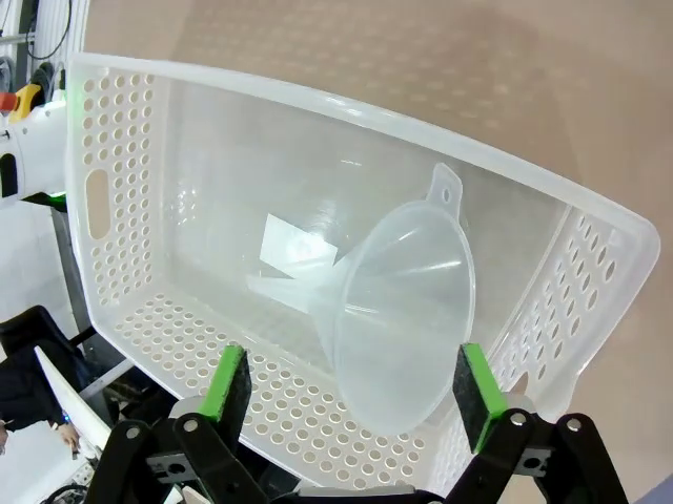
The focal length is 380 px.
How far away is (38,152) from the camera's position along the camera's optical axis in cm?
37.8

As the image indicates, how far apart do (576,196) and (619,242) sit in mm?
24

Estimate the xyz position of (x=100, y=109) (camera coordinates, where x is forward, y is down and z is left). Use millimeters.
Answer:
(194, -93, 149)

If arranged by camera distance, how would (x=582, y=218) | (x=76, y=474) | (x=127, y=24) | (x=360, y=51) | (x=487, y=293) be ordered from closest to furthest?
(x=582, y=218)
(x=360, y=51)
(x=487, y=293)
(x=127, y=24)
(x=76, y=474)

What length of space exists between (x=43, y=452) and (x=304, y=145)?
3.973 meters

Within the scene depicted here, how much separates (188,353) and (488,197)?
22.8 centimetres

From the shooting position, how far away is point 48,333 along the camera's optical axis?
1462mm

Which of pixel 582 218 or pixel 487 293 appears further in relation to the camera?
pixel 487 293

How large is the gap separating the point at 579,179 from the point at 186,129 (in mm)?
240

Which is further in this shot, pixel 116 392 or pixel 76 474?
pixel 76 474

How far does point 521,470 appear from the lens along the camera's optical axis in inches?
3.46

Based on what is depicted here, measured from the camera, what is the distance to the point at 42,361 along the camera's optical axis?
1.140 meters

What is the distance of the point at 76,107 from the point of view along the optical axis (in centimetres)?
17.8

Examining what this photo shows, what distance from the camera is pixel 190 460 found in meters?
0.080

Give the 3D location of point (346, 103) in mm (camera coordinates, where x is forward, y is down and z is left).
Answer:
(112, -48, -2)

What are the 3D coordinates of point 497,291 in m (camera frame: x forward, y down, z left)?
(0.187, 0.018, -0.083)

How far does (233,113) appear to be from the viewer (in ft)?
0.715

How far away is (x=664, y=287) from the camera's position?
0.465 ft

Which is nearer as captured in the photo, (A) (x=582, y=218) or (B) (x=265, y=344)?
(A) (x=582, y=218)

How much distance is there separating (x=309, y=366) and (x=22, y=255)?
2.659 m

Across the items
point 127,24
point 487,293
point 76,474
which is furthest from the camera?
point 76,474

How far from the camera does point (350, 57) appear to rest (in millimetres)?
174

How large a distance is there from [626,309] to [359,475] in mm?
185
